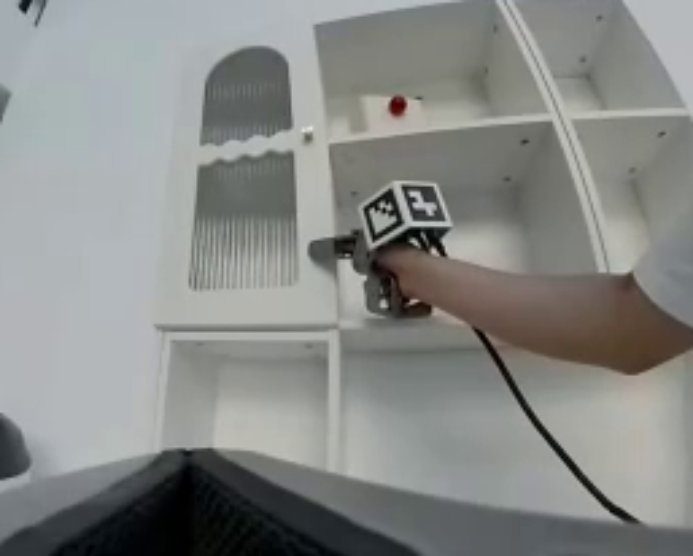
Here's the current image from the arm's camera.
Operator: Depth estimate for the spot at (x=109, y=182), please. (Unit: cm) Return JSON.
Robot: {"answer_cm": 104.1}
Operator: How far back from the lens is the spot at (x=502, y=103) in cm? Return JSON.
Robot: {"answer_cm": 90.8}
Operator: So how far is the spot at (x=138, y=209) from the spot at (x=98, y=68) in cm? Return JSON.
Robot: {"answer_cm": 72.7}
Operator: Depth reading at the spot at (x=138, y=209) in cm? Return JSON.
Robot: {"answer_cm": 100.1}
